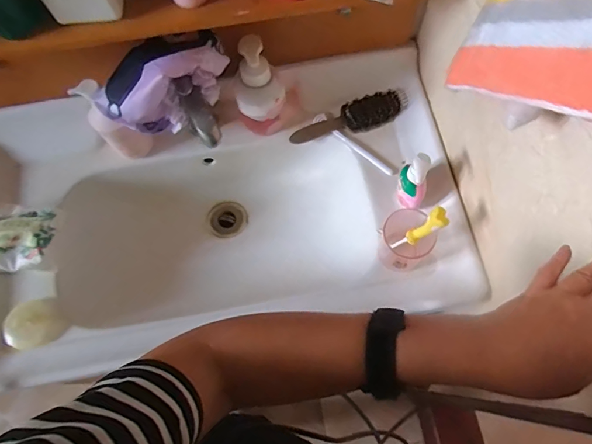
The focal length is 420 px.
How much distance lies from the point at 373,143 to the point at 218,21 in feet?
1.154

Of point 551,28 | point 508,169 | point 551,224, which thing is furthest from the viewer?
point 508,169

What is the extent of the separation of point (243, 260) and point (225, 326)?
47.5 centimetres

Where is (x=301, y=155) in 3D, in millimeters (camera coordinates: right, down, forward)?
(10, -125, 789)

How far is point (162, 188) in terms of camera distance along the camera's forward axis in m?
0.804

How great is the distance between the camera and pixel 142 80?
54.9 centimetres

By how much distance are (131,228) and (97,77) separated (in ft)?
0.951

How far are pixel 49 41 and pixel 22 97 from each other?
24.6 cm

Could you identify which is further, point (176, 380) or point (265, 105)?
point (265, 105)

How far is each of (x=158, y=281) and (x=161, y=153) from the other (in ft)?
0.808

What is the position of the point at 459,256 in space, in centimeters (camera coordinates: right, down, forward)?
(25.9, 5.4, 66.3)

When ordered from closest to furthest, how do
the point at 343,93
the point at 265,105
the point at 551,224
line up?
1. the point at 551,224
2. the point at 265,105
3. the point at 343,93

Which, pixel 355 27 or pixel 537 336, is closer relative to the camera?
pixel 537 336

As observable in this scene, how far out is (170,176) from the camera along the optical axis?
0.799 metres

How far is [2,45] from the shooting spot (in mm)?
494

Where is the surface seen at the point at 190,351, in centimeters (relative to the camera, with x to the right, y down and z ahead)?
(-8.0, 9.9, 32.6)

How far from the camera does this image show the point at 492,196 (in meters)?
0.575

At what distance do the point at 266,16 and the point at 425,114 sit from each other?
0.341 m

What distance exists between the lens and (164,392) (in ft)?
0.971

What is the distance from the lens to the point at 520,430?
1132 millimetres

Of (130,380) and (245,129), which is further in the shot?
(245,129)

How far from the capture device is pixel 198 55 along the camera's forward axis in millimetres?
550

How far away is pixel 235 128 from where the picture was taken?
76.2cm
